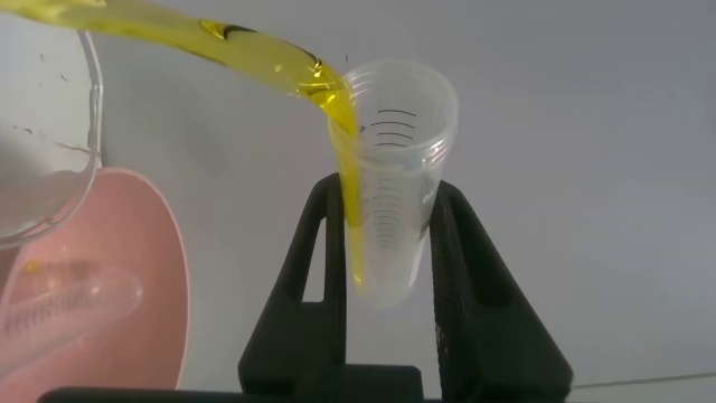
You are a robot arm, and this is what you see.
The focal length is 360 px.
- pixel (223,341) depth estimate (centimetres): 32.1
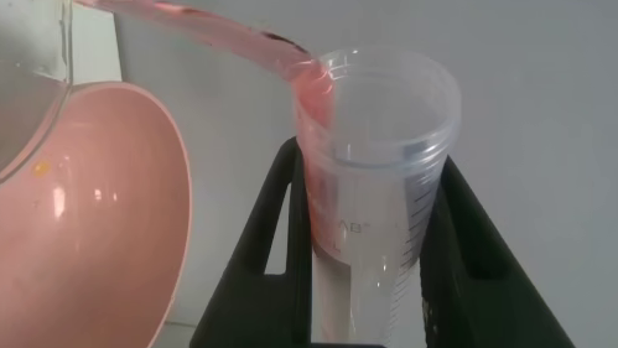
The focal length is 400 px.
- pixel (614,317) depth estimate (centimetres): 30.5
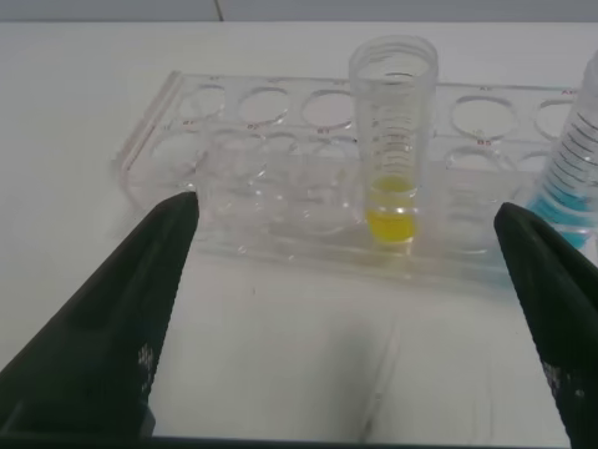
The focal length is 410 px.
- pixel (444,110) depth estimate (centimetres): 29.5
